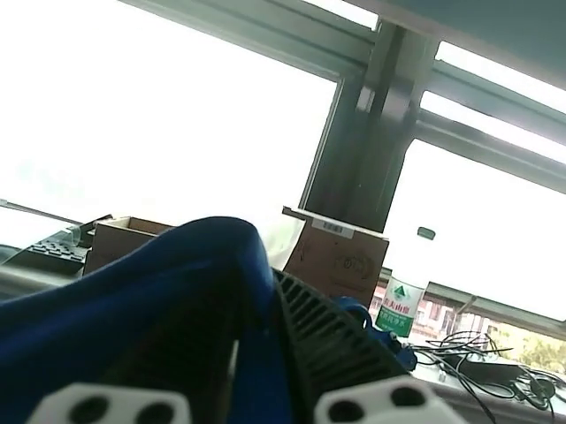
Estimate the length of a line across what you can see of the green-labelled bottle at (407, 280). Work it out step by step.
Actual size ≈ 7.4 cm
Opposite edges: (390, 277), (427, 285)
Size in the image = √((427 - 390)² + (285 - 277)²) = 38 px
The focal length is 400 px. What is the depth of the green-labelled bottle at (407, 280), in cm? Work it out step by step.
Depth = focal length · actual size / size in the image = 400 · 7.4 / 38 = 77.9 cm
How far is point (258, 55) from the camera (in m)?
1.12
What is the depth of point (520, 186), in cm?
116.3
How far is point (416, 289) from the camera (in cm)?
81.8
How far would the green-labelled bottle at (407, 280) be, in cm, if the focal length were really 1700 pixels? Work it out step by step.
Depth = focal length · actual size / size in the image = 1700 · 7.4 / 38 = 331.1 cm
